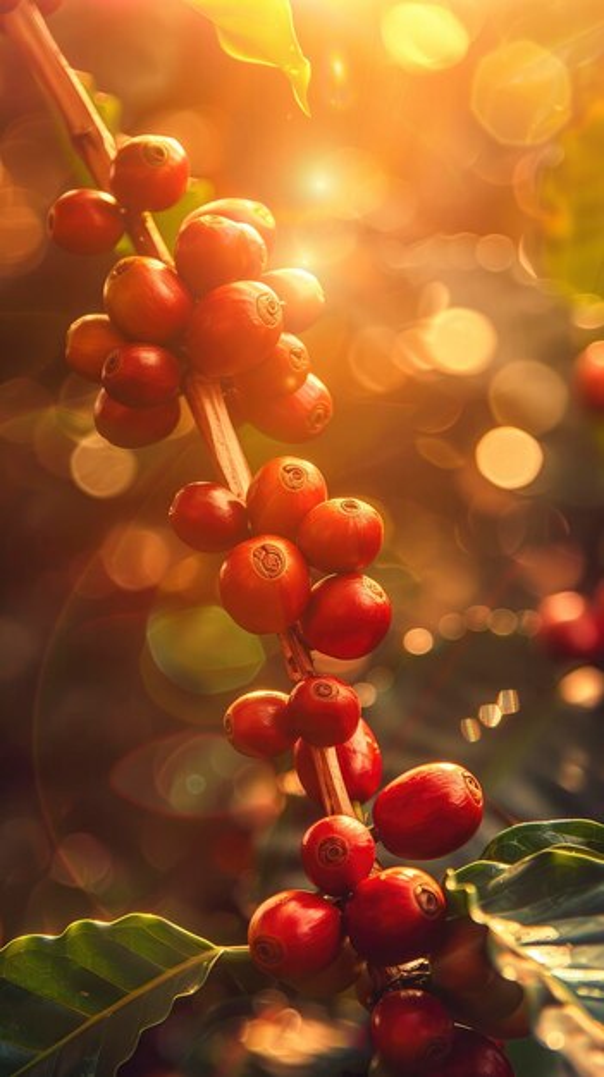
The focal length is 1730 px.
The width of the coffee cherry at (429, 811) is 1.2 cm.
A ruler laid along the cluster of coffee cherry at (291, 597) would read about 13.6 cm.
